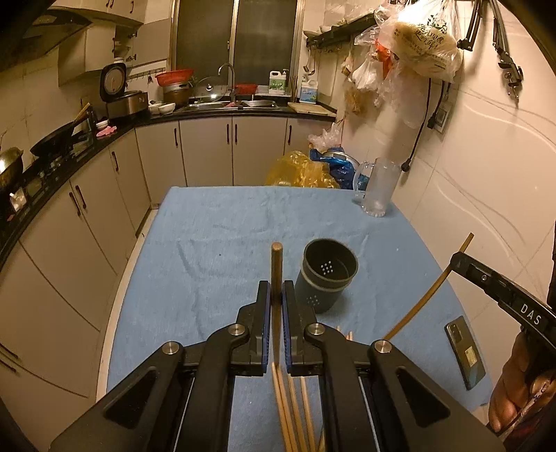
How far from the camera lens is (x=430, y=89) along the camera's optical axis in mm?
460

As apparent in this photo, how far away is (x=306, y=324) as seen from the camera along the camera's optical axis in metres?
0.08

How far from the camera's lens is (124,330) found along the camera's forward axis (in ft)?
0.84

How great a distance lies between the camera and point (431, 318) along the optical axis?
1.055ft

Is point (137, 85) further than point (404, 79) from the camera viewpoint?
Yes

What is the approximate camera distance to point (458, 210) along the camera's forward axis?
1.540ft

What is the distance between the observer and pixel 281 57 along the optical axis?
4.706 feet

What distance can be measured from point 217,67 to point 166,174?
3.463ft

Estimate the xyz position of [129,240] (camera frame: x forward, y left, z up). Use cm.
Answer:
(121.2, 100.6, -6.0)

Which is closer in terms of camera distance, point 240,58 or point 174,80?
point 174,80

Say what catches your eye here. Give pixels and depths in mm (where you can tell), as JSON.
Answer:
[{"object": "bag", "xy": [422, 39]}, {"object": "dark cup", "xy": [326, 274]}, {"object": "chopstick", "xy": [276, 267], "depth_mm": 112}]

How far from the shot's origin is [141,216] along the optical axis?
1398 mm

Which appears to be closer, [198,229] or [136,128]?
[198,229]

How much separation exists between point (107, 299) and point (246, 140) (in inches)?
52.56

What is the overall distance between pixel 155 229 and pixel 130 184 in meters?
1.09

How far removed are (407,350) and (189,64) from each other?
2.23 metres

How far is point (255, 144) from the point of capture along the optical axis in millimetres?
1379

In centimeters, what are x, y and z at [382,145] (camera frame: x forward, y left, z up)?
(83.5, -48.8, 39.7)
